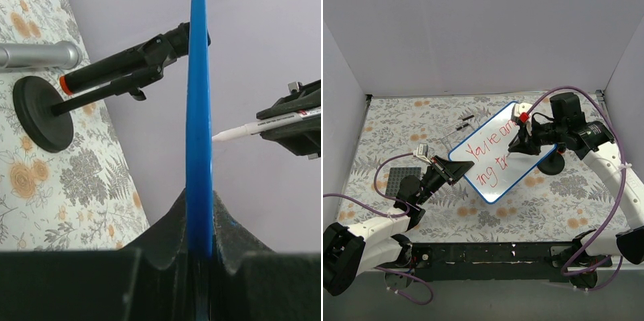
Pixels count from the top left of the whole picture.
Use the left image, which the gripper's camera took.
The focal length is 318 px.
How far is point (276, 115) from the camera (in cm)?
25.4
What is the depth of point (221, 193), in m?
0.797
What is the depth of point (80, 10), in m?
0.769
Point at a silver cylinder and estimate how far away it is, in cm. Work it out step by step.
Pixel: (27, 55)
Edge pixels: (27, 43), (28, 67)
Size in the image = sqrt((28 - 27)^2 + (67 - 43)^2) = 24 px
Real size ≈ 3.3 cm
Depth = focal length * real size / size in the image = 318 * 3.3 / 24 = 43.7 cm
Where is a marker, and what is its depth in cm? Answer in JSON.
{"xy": [292, 119], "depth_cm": 25.5}
